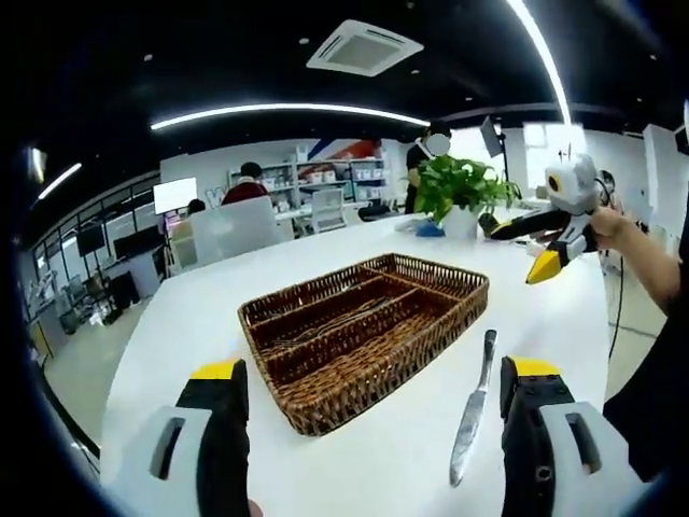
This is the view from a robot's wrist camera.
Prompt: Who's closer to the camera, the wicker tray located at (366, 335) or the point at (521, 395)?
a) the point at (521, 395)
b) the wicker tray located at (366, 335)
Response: a)

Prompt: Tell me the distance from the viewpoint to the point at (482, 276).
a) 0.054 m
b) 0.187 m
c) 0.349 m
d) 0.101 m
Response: c)

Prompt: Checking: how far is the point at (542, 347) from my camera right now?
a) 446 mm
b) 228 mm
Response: b)

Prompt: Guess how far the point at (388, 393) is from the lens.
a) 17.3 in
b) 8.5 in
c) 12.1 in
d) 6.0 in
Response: b)

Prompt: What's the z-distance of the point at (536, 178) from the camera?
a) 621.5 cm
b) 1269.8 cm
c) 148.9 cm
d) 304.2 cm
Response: d)

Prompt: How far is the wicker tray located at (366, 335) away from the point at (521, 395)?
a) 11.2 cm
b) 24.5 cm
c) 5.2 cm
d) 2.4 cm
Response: b)

